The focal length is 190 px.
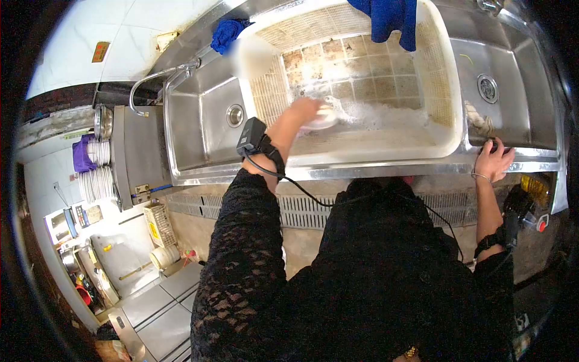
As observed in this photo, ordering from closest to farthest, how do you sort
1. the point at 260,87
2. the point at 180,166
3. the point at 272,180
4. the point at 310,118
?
1. the point at 272,180
2. the point at 310,118
3. the point at 260,87
4. the point at 180,166

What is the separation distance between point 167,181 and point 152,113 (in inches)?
16.13

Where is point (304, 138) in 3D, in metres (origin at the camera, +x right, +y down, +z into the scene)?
(0.018, -0.134, 0.596)

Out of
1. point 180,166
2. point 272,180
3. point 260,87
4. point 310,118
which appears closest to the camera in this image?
point 272,180

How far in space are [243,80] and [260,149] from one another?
0.306 metres

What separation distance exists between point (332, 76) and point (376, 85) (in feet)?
0.475

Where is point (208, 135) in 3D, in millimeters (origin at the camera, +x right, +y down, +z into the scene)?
(-510, -245, 938)

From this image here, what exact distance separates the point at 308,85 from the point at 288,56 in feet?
0.444

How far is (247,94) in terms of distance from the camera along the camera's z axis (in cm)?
47.6

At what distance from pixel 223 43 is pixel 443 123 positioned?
69.2 centimetres

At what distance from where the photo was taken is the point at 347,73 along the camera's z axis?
0.510 metres

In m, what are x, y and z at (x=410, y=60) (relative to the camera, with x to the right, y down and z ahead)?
(0.346, -0.371, 0.413)

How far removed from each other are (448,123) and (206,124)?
1082 millimetres

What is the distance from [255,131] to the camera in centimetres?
29.0

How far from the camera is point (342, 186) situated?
1.315 metres

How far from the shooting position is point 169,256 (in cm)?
270.5

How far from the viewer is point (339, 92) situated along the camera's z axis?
53.6 centimetres

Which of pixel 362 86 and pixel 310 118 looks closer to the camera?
pixel 310 118

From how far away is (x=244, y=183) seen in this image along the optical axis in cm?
26.1

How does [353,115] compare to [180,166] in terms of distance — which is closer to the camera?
[353,115]

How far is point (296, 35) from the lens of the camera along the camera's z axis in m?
0.443

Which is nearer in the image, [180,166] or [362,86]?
[362,86]

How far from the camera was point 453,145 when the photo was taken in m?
0.316
